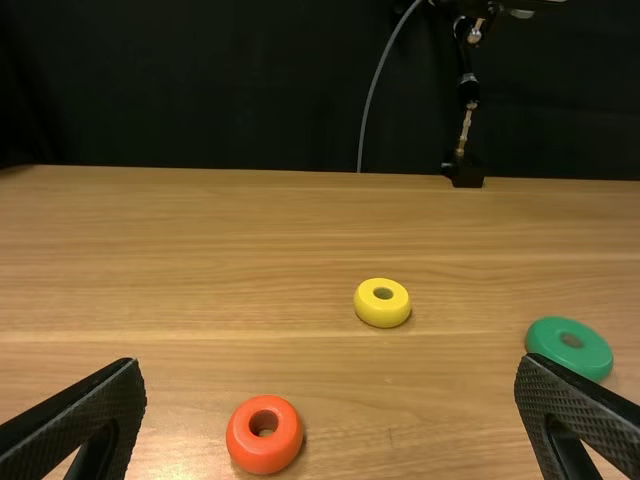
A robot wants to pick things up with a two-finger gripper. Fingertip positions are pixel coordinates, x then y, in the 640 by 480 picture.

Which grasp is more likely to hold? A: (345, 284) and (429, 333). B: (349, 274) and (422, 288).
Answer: A

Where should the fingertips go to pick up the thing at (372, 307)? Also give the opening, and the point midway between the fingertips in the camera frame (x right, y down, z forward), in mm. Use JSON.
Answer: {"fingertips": [[340, 301], [421, 317]], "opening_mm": 68, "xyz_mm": [48, 60, 332]}

